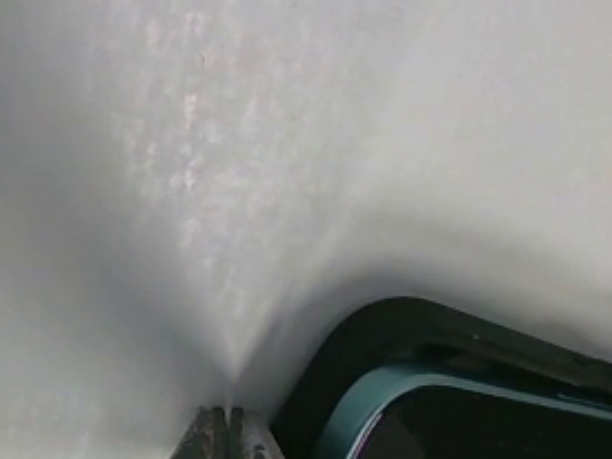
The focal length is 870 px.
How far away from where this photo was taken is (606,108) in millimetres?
148

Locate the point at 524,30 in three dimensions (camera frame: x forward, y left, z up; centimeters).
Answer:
(13.4, -3.1, 2.9)

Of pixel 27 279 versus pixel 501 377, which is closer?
pixel 27 279

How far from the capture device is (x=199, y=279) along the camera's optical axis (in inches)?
5.20

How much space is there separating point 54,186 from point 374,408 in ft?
0.196

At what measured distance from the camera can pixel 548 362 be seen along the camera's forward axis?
0.527ft

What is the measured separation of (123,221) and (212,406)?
0.040 metres

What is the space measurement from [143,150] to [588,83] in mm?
72

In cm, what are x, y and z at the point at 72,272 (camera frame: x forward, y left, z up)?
(12.3, 3.4, -0.6)

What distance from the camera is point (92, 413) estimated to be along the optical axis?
0.136 m

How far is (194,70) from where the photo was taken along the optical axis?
11.6cm

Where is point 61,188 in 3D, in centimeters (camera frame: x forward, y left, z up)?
(11.6, 3.3, 0.6)

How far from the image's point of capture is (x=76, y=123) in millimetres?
113

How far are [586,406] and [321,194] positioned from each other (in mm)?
70

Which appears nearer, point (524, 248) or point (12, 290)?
point (12, 290)

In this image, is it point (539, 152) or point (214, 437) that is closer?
point (214, 437)

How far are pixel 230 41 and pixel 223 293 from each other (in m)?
0.039

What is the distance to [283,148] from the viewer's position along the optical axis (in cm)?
12.7

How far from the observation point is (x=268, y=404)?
15.0 cm

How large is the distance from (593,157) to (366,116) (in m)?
0.045

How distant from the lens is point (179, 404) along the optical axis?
14.2 cm
